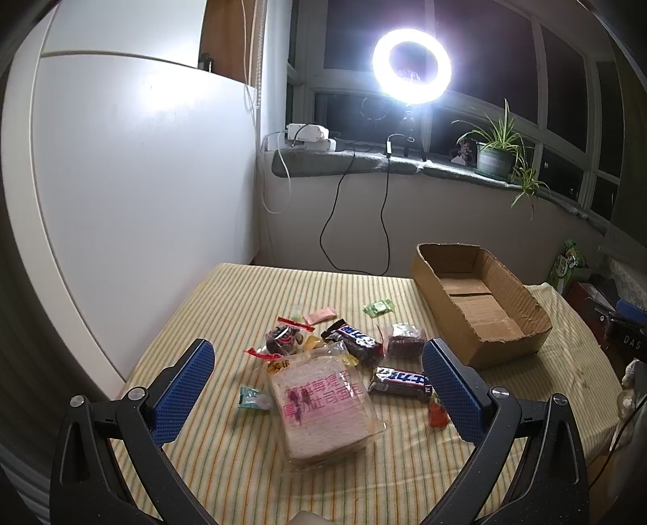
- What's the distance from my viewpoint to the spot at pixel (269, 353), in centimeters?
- That's 28.8 cm.
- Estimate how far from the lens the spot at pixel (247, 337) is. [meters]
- Around 0.314 m.
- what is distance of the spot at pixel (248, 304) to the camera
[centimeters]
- 37.2 cm or so.
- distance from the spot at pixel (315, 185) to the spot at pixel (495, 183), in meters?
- My estimate is 0.568 m.
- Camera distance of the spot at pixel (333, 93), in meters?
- About 1.161 m.
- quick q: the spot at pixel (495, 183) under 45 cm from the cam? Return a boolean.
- false
